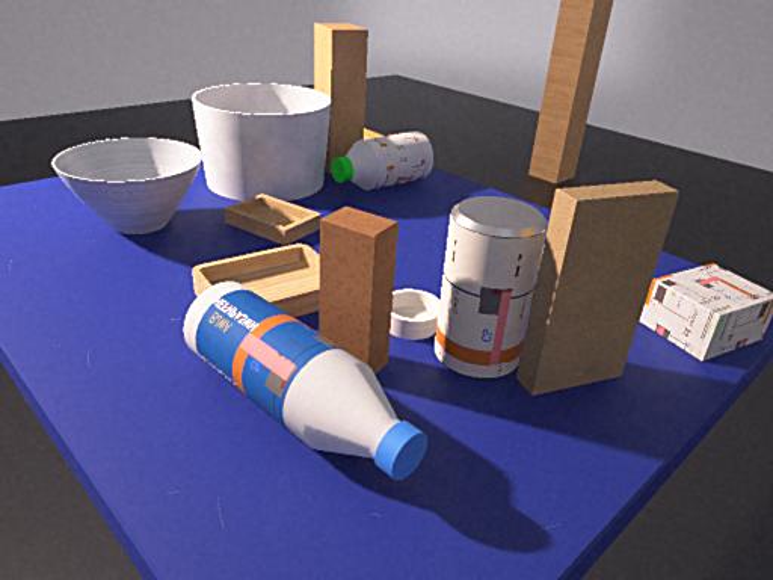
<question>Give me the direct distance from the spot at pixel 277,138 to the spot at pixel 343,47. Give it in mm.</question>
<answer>161</answer>
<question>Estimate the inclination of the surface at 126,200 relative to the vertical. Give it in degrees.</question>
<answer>28</answer>
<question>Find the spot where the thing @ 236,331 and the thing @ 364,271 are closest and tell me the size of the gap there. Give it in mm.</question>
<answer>16</answer>
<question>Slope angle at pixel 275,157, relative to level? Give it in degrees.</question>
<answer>85</answer>
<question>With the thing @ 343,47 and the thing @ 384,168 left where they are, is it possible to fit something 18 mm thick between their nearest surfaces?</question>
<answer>Yes.</answer>
